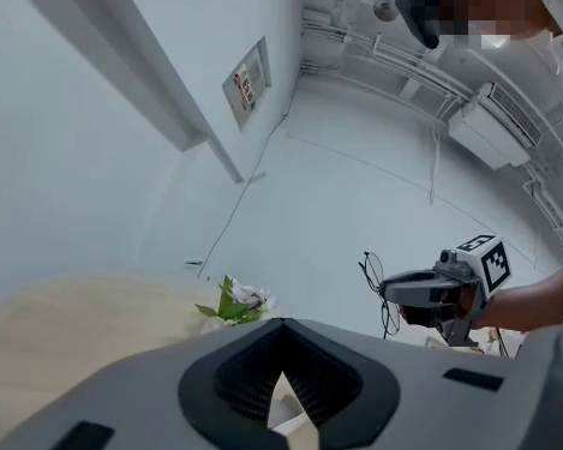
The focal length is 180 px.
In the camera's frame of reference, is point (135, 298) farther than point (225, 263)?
No

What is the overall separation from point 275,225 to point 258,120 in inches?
35.26

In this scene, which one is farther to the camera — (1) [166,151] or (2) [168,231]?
(2) [168,231]

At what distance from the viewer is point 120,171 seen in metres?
0.607

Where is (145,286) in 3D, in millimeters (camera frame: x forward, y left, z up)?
(492, 443, -199)

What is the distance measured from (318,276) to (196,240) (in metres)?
1.038

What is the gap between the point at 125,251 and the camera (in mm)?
760

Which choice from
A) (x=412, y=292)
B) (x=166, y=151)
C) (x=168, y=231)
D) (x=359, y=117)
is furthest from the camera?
(x=359, y=117)

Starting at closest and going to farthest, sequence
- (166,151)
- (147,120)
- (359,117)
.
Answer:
(147,120), (166,151), (359,117)

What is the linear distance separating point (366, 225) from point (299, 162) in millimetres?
859

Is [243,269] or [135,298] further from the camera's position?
[243,269]

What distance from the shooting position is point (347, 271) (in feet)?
4.956

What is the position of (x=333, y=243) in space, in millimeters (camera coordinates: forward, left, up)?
(1551, -454, -158)

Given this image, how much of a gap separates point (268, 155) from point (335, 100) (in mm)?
1043

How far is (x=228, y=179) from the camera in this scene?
139.7 centimetres

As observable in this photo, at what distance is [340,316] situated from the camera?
1458 mm

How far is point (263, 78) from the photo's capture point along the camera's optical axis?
3.977 feet

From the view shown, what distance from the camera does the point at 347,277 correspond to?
59.16 inches

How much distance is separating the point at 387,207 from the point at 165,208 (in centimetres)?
178.4

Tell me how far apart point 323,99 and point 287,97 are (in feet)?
1.360

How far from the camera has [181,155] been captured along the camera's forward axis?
3.060 ft

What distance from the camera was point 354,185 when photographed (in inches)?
63.91

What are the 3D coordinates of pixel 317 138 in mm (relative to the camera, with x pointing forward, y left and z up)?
(1714, -363, 876)
